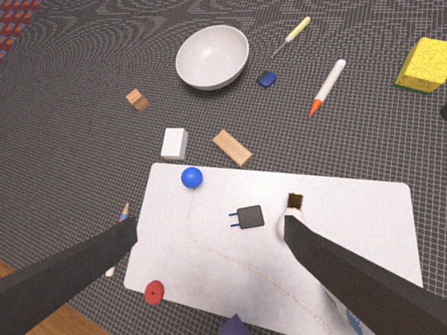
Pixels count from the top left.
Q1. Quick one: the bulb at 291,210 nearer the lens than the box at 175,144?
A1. Yes.

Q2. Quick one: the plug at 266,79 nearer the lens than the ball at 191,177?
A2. No.

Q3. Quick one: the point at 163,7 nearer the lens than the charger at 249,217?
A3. No.

